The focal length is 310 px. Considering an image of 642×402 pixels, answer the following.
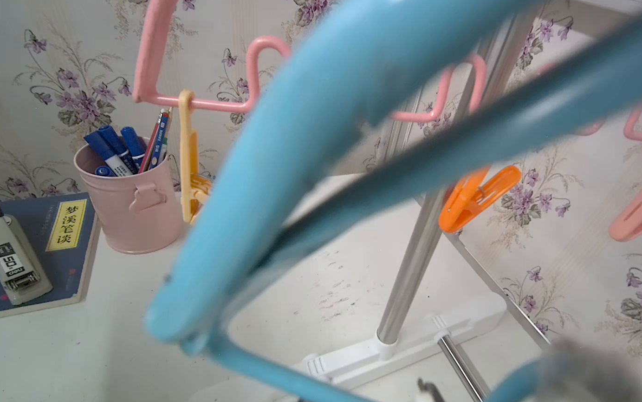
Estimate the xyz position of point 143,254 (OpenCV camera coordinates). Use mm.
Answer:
(-234, 69, 456)

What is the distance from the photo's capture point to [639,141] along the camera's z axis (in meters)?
0.32

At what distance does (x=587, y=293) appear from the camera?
1.270ft

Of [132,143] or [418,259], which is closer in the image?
[418,259]

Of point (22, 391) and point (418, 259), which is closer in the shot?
point (418, 259)

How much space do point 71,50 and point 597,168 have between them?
0.72 metres

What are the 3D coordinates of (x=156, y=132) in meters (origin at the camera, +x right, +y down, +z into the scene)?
(-0.202, -0.078, 0.434)

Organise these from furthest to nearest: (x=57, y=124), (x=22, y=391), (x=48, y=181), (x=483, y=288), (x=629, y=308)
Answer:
(x=48, y=181) > (x=57, y=124) > (x=483, y=288) > (x=629, y=308) > (x=22, y=391)

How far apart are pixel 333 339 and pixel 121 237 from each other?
29.7 centimetres

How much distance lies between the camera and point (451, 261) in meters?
0.51

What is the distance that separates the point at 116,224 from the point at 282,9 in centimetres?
38.5

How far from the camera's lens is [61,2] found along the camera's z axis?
46.3cm

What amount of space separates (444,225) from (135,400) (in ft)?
1.07

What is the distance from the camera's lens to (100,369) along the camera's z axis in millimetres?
339

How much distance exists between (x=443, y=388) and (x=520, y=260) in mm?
249

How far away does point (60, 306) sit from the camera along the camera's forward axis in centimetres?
38.8

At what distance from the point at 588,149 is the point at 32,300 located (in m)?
0.68

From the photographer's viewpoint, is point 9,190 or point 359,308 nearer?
point 359,308

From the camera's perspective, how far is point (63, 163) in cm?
56.4

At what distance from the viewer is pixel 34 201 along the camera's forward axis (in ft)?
1.64

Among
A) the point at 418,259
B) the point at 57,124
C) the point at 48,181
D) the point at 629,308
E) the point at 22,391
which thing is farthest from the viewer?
the point at 48,181

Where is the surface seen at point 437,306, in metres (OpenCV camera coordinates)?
(0.172, 0.145, 0.432)

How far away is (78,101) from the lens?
52.5 centimetres
